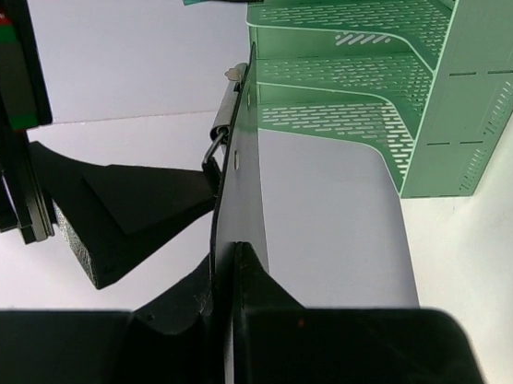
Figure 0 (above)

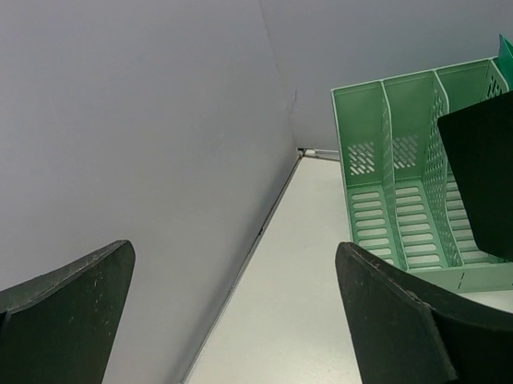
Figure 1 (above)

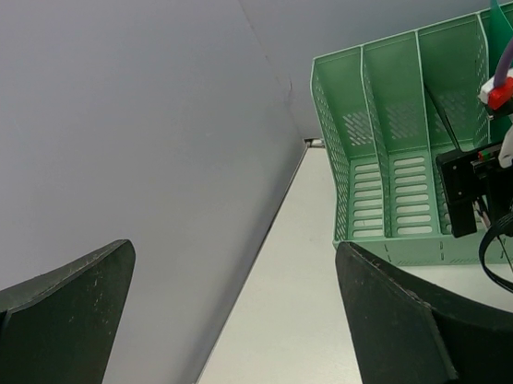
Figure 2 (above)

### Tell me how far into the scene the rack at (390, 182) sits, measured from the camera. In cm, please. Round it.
70 centimetres.

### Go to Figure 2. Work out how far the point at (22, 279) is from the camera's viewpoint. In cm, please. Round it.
41 centimetres.

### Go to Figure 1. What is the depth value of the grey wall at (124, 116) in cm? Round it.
45 centimetres.

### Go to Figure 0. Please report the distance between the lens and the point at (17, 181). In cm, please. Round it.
13 centimetres.

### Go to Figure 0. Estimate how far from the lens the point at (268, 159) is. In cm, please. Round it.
78 centimetres.

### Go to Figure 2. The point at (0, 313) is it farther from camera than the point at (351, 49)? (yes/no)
No.

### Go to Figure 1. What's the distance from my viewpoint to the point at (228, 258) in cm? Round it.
74 centimetres.

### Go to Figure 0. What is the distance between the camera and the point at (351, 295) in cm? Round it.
66 centimetres.

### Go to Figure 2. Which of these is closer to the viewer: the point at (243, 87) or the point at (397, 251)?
The point at (397, 251).

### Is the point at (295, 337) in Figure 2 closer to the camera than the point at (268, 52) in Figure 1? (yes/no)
Yes.

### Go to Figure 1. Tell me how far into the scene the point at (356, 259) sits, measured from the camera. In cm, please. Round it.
12 centimetres.

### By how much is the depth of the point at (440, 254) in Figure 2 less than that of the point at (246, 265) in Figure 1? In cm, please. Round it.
18 centimetres.

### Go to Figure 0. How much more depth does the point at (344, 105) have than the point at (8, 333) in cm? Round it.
59 centimetres.

